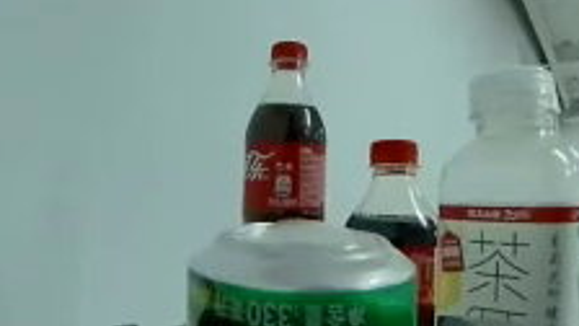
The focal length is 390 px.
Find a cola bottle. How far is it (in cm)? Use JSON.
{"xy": [283, 182], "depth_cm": 26.5}
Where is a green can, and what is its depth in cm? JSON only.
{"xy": [301, 311], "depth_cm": 9.1}
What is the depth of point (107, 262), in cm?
49.4
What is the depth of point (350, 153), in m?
0.973
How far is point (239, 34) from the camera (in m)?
0.707
